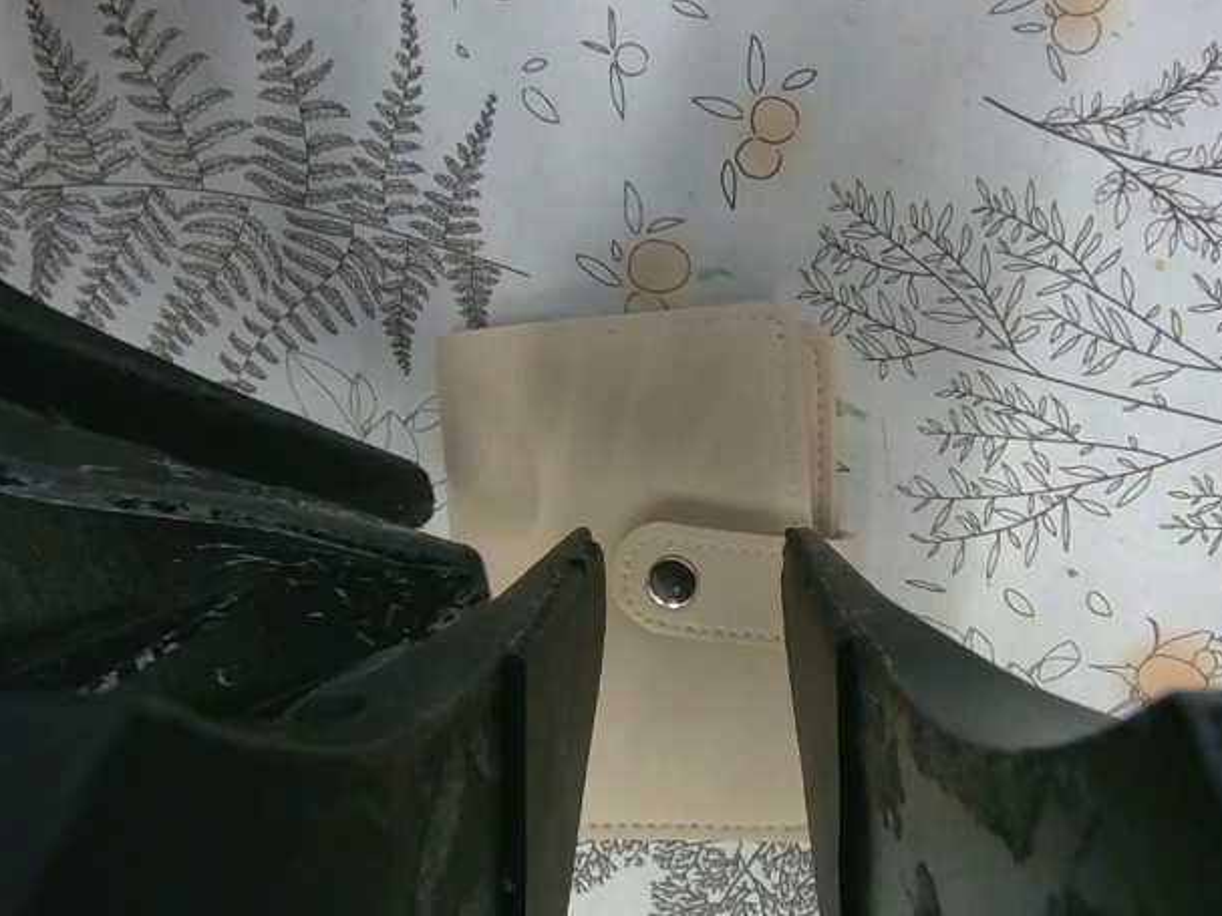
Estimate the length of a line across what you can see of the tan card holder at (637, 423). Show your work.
Physical size: about 10.5 cm
Edge pixels: (631, 316), (671, 836)
Size in the image = sqrt((671 - 631)^2 + (836 - 316)^2) = 522 px
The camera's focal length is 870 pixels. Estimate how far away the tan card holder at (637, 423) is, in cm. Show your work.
Depth = focal length * physical size / size in the image = 870 * 10.5 / 522 = 17.5 cm
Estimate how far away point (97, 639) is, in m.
0.109
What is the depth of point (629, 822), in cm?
17.7
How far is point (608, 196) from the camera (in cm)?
17.8
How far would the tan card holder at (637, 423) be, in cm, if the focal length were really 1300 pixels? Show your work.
Depth = focal length * physical size / size in the image = 1300 * 10.5 / 522 = 26.1 cm
